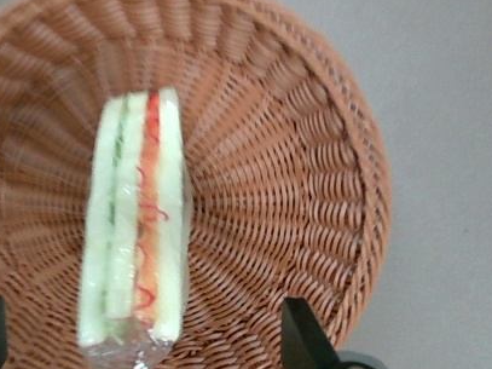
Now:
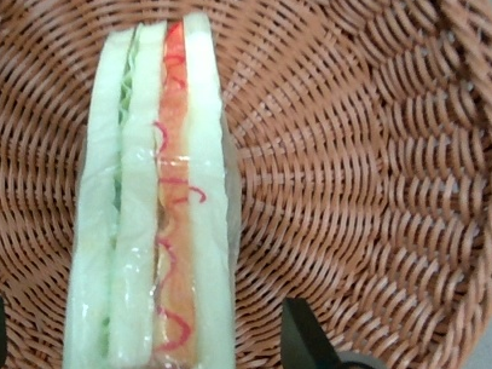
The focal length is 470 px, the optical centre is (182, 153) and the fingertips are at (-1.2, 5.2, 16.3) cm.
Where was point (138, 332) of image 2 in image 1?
[123, 298]
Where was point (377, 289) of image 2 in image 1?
[300, 281]
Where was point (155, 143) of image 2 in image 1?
[137, 181]
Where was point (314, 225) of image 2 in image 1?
[254, 235]
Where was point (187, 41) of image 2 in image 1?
[161, 110]
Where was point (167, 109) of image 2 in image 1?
[145, 158]
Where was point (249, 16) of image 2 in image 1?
[207, 86]
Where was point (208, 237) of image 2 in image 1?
[167, 243]
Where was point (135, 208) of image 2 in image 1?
[123, 224]
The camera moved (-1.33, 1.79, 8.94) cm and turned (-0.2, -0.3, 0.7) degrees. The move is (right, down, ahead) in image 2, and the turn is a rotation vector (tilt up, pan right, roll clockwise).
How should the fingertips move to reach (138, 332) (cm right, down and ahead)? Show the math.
Match in image 1: (123, 298)
Lens distortion: small
Corrected for the turn = (123, 298) rotated by (0.2, 0.3, -0.7) degrees = (127, 297)
Shift in y = 297 - 332 = -35 px
Pixels from centre = 297 - 153 = 144 px
Depth = (focal length × move down - pixels from centre × move ahead) / shift = (470 × 1.79 - 144 × 8.94) / (-35) = (841.3 - 1287.36) / (-35) = -446.06 / (-35) = 12.7 cm
Right of the camera = (x - centre x) × depth / focal length = (138 - 182) × 12.7 / 470 = -1.2 cm
Down from the camera = (y - centre y) × depth / focal length = (332 - 153) × 12.7 / 470 = 4.8 cm
Offset = (right, down, depth) - fingertips = (-1.2, 4.8, 12.7) - (-1.2, 5.2, 16.3) = (0.0, -0.4, -3.6) cm
Would the fingertips close on that exact spot? maybe
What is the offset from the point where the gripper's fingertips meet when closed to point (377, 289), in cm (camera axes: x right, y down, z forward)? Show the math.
Match in image 1: (300, 281)
Lens distortion: small
Corrected for the turn = (300, 281) rotated by (0.2, 0.3, -0.7) degrees = (304, 278)
Shift in x = 304 - 377 = -73 px
Pixels from centre = 304 - 182 = 122 px
Depth = (focal length × move right - pixels from centre × move ahead) / shift = (470 × (-1.33) - 122 × 8.94) / (-73) = (-625.1 - 1090.68) / (-73) = -1715.78 / (-73) = 23.5 cm
Right of the camera = (x - centre x) × depth / focal length = (377 - 182) × 23.5 / 470 = 9.8 cm
Down from the camera = (y - centre y) × depth / focal length = (289 - 153) × 23.5 / 470 = 6.8 cm
Offset = (right, down, depth) - fingertips = (9.8, 6.8, 23.5) - (-1.2, 5.2, 16.3) = (11.0, 1.6, 7.2) cm
Would the fingertips close on that exact spot? no
